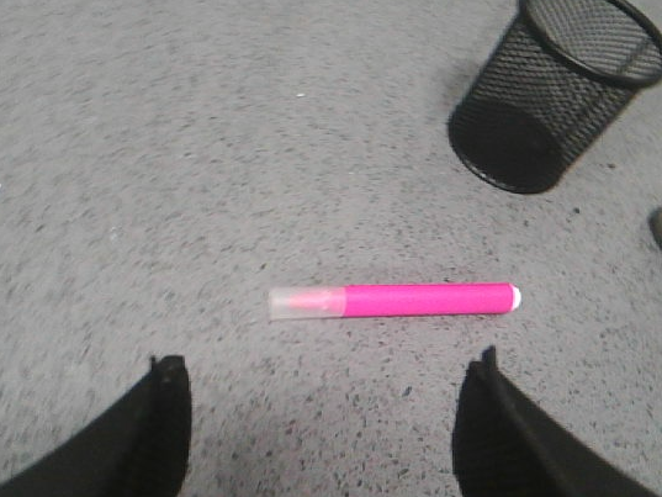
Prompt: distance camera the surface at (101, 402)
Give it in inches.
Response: 10 in

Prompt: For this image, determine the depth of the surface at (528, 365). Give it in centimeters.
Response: 31 cm

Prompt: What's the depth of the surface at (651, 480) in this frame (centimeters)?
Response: 29 cm

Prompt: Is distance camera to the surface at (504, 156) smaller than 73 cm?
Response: Yes

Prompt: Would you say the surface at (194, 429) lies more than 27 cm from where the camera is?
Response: No

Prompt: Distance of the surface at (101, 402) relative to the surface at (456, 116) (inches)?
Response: 10 in

